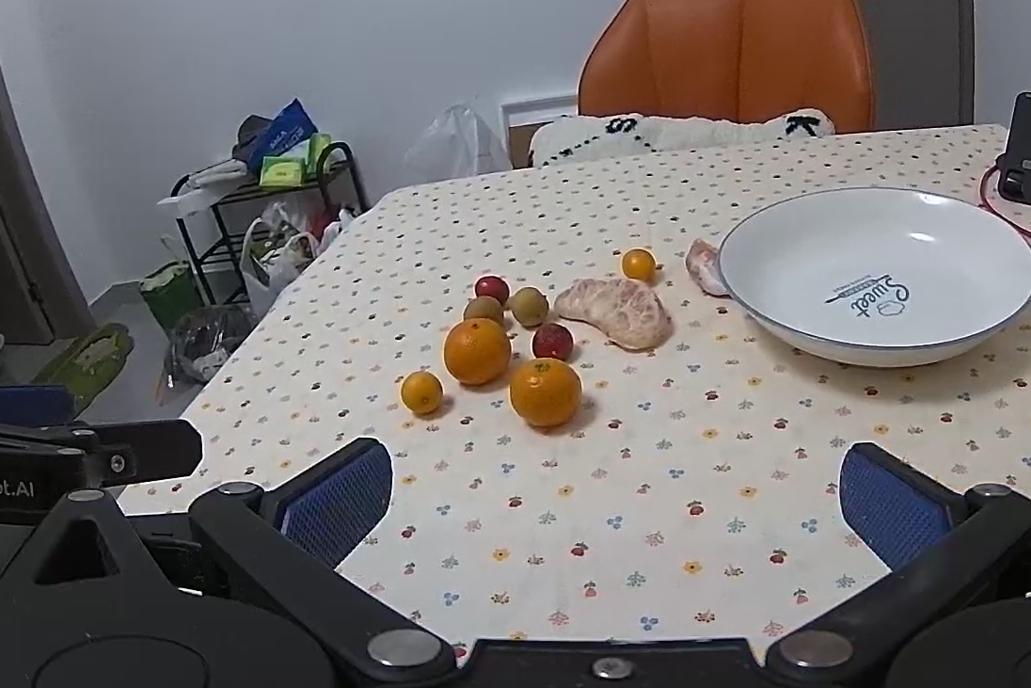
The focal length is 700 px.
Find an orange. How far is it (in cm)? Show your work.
Location: (542, 389)
Opposite edges: (510, 393), (580, 393)
Apparent span = 580 - 510 = 70 px
True span: about 3.8 cm
Depth = focal length * true span / apparent span = 700 * 3.8 / 70 = 38.0 cm
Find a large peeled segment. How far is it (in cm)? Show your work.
Location: (626, 308)
Opposite edges: (604, 334), (630, 279)
Apparent span = sqrt((630 - 604)^2 + (334 - 279)^2) = 61 px
True span: about 4.2 cm
Depth = focal length * true span / apparent span = 700 * 4.2 / 61 = 48.2 cm
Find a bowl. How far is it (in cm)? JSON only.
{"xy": [850, 274], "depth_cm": 46.4}
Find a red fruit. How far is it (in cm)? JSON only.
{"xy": [552, 338], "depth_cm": 43.1}
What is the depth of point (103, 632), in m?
0.047
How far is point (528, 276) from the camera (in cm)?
54.7
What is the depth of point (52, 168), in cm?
212.3
